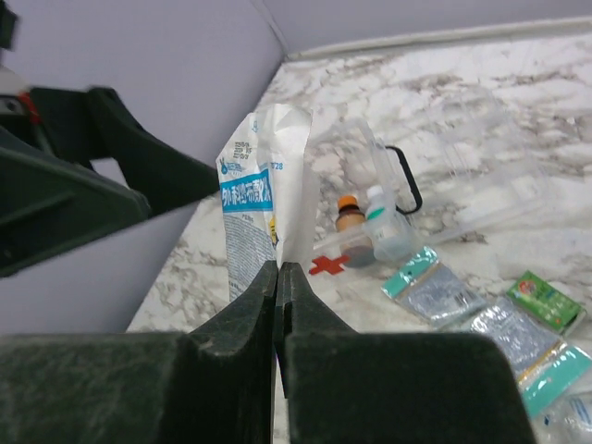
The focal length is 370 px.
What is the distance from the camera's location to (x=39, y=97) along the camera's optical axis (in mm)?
218

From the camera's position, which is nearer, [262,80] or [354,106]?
[354,106]

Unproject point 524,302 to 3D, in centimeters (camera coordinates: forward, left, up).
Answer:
(35.9, -22.6, -7.9)

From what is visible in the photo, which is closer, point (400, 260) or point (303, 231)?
point (303, 231)

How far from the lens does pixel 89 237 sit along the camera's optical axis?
169mm

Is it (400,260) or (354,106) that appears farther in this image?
(354,106)

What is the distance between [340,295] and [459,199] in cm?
19.9

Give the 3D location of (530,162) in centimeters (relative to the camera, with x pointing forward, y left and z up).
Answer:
(44.2, -28.5, 7.5)

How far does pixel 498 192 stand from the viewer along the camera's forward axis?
44.6 centimetres

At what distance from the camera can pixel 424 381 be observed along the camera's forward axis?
32 mm

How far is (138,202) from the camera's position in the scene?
0.162 meters

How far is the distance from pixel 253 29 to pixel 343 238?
0.596m

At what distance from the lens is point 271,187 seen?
0.464 ft

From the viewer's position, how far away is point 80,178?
6.37 inches

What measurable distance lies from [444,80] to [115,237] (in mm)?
641

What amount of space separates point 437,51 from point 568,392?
1.732 feet

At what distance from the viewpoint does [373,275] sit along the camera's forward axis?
483 millimetres
